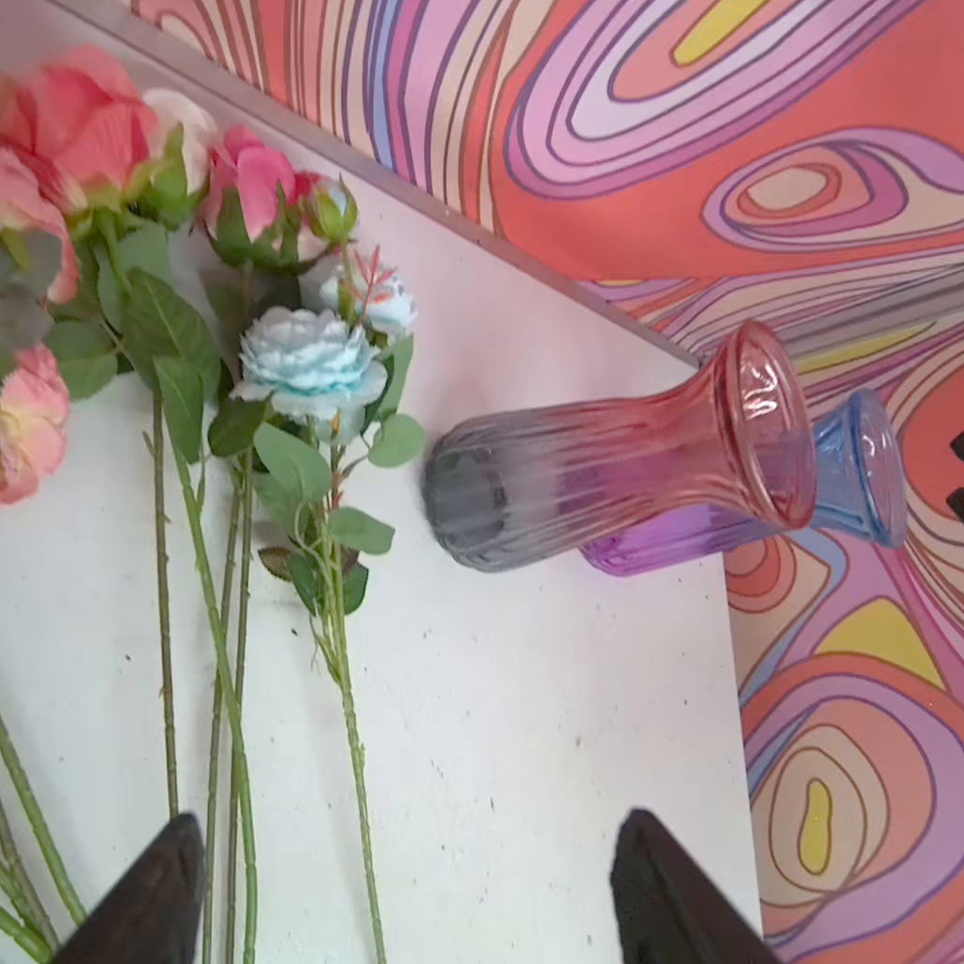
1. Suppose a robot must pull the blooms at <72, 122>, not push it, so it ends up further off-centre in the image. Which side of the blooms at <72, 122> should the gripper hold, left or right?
Left.
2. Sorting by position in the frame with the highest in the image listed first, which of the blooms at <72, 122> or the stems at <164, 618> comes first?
The blooms.
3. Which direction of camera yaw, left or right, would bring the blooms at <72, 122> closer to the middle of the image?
Left.
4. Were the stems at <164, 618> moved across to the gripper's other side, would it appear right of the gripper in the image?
Yes.
